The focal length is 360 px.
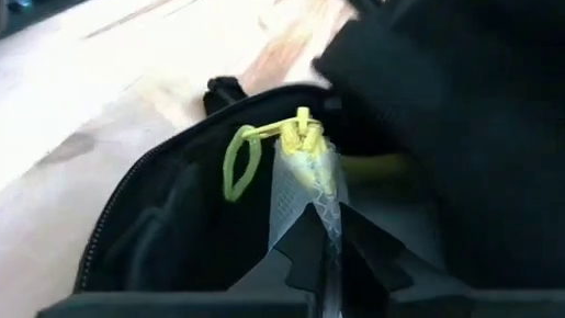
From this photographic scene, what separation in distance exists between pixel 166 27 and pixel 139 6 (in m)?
0.020

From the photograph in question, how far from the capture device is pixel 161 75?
8.68 inches

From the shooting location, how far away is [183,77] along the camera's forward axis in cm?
23.2

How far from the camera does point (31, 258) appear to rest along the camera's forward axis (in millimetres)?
139

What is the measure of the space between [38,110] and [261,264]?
0.500ft

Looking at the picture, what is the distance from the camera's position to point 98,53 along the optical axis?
0.199 meters

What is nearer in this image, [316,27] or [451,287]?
[451,287]

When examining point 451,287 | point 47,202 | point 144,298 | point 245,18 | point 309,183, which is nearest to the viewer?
point 144,298

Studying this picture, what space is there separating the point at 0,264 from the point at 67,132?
0.063 m

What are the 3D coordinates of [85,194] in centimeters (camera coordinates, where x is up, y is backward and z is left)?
(-1.6, -16.2, 8.9)

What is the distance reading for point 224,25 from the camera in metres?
0.283

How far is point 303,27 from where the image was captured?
0.367 metres

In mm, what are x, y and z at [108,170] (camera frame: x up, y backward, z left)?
(-6, -173, 84)

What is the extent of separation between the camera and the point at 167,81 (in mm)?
221

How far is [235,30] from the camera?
0.951 ft

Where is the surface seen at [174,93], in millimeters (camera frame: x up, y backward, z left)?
(40, -221, 66)

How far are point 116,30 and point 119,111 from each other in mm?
58

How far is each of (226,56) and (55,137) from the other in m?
0.138

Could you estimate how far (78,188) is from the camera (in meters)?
0.161

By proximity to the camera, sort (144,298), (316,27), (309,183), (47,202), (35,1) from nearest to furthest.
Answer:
(144,298), (309,183), (47,202), (35,1), (316,27)

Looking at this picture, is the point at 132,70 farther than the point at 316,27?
No

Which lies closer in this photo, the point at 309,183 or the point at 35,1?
the point at 309,183
